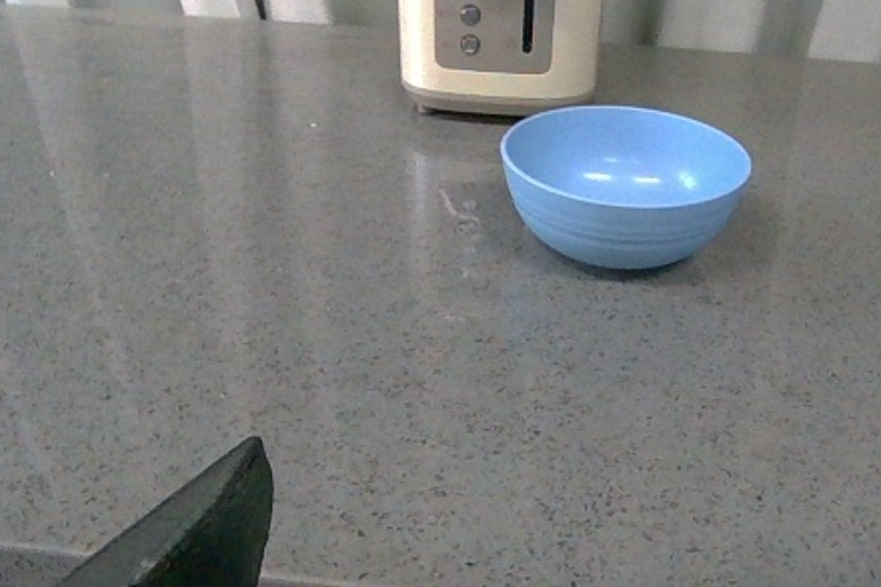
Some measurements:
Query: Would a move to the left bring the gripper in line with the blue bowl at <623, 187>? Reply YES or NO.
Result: NO
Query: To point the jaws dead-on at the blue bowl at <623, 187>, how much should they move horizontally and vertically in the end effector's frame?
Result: Right 54 mm and down 116 mm
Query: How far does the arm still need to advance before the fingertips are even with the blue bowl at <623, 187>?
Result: Around 383 mm
